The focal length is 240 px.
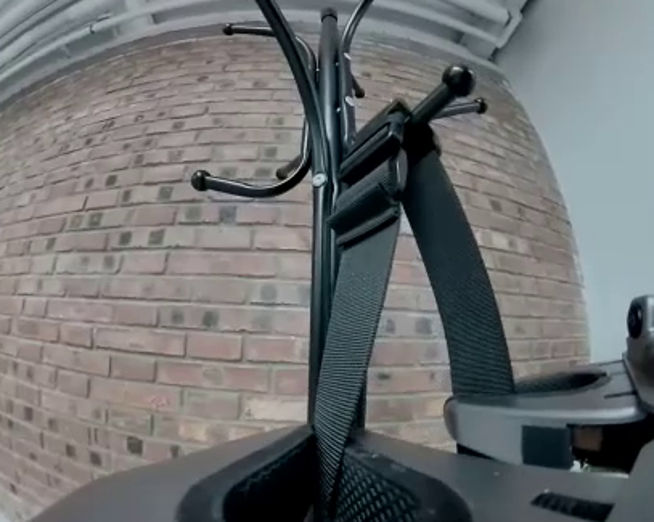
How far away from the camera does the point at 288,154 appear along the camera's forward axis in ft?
1.956

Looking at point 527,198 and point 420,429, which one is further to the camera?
point 527,198

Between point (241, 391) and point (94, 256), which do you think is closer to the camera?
point (241, 391)

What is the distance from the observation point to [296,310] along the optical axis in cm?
46.9

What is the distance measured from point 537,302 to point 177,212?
96.6cm

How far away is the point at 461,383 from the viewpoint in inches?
4.71

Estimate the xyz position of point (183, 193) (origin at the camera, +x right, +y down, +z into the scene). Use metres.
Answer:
(-0.332, -0.171, 0.524)

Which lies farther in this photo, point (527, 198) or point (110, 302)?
point (527, 198)

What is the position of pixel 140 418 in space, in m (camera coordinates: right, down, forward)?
(-0.384, 0.307, 0.346)

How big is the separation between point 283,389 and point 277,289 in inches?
7.83

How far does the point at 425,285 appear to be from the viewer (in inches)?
20.83

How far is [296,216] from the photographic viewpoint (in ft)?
1.770

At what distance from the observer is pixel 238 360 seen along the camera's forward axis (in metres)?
0.420

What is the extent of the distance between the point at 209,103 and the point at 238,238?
1.552ft

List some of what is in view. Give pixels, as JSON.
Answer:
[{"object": "hook", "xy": [450, 82]}]

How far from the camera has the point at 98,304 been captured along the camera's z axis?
410 mm

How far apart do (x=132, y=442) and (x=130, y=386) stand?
0.412 ft

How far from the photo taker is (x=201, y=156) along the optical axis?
566 millimetres
